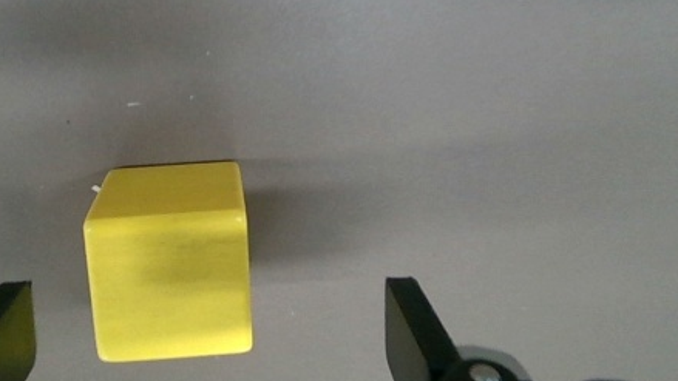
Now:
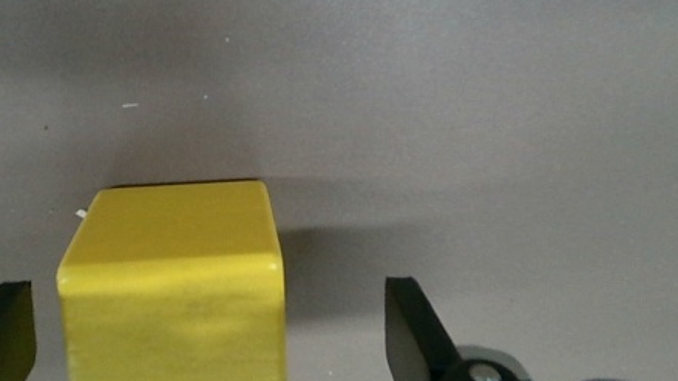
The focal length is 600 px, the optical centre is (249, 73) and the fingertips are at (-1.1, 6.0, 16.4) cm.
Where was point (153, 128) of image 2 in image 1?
[151, 121]
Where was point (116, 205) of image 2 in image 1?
[123, 181]
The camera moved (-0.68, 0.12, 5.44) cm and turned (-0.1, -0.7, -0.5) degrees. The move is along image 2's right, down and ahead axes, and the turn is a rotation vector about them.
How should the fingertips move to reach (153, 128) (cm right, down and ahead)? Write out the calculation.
Match in image 1: (151, 121)
Lens distortion: small
With the camera's turn undone = (151, 121) rotated by (0.1, 0.7, 0.5) degrees = (158, 119)
Shift in y = 119 - 128 = -9 px, too small to triangulate
Depth by eye: about 17.8 cm
Right of the camera = (x - centre x) * depth / focal length = (153 - 249) * 17.8 / 600 = -2.8 cm
Down from the camera = (y - centre y) * depth / focal length = (128 - 73) * 17.8 / 600 = 1.6 cm
Offset = (right, down, depth) - fingertips = (-2.8, 1.6, 17.8) - (-1.1, 6.0, 16.4) = (-1.7, -4.4, 1.4) cm
Would closing now pinch that exact spot? no
